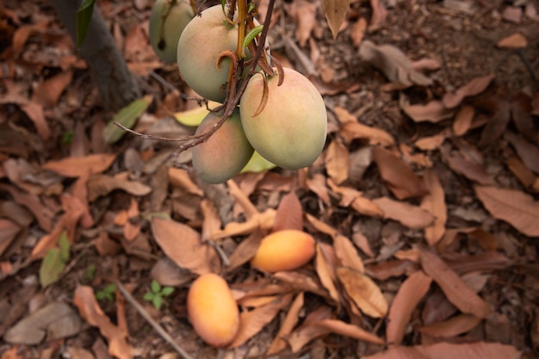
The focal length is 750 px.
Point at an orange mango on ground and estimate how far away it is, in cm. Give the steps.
Pixel: (213, 310)
Endpoints: (202, 275), (223, 346)
Apparent span = √((223 − 202)² + (346 − 275)²) = 74 px
Physical span ≈ 10.3 cm
Distance = focal length × physical span ÷ apparent span = 750 × 10.3 ÷ 74 = 104.4 cm
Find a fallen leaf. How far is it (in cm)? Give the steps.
Pixel: (45, 325)
Endpoints: (3, 337), (78, 316)
Apparent span = √((78 − 3)² + (337 − 316)²) = 78 px
Physical span ≈ 11.5 cm
Distance = focal length × physical span ÷ apparent span = 750 × 11.5 ÷ 78 = 110.6 cm
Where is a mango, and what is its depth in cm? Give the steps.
Pixel: (285, 120)
Endpoints: (261, 72), (307, 165)
Apparent span = √((307 − 261)² + (165 − 72)²) = 104 px
Physical span ≈ 9.5 cm
Distance = focal length × physical span ÷ apparent span = 750 × 9.5 ÷ 104 = 68.5 cm
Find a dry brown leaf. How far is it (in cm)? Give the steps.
Pixel: (392, 64)
Endpoints: (361, 45), (429, 84)
Apparent span = √((429 − 361)² + (84 − 45)²) = 78 px
Physical span ≈ 13.8 cm
Distance = focal length × physical span ÷ apparent span = 750 × 13.8 ÷ 78 = 132.7 cm
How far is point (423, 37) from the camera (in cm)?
137.7
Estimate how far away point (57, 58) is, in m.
1.406
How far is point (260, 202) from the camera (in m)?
1.191
